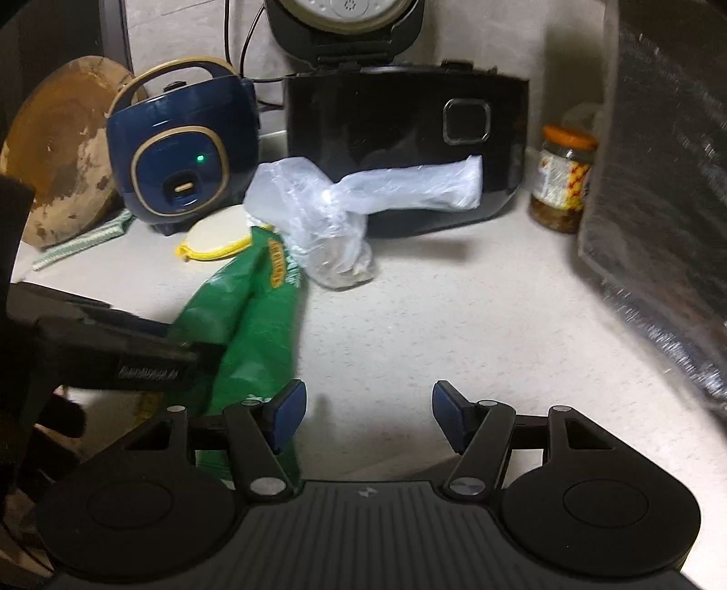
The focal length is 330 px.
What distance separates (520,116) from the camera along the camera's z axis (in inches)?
11.30

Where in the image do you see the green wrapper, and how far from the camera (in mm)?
(255,312), 244 mm

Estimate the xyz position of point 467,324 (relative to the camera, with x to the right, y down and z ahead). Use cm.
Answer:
(7.3, 1.3, 25.1)

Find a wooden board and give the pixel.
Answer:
[59,150]

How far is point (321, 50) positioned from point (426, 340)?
46.6cm

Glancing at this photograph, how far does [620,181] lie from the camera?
190mm

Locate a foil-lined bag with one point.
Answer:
(663, 204)

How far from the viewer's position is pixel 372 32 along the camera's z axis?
419mm

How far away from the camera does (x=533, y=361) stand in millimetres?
220

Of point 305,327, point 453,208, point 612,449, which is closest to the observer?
point 612,449

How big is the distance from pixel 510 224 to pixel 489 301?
0.144 metres

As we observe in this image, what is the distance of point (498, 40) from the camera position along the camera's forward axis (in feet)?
1.241

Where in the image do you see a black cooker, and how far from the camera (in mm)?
(400, 145), 277 mm

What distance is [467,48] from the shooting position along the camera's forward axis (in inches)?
17.48

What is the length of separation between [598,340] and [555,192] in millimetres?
177

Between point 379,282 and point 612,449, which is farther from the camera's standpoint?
point 379,282

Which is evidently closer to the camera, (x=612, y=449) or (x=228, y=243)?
(x=612, y=449)

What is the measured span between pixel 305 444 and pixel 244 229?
254 millimetres

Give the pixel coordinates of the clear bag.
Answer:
(327, 213)

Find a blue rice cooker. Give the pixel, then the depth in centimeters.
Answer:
(181,150), 31.6 centimeters

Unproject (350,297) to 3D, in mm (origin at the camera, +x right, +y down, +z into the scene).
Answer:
(-16, -8, 283)

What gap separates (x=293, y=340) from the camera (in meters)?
0.250

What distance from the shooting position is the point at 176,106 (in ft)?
0.961
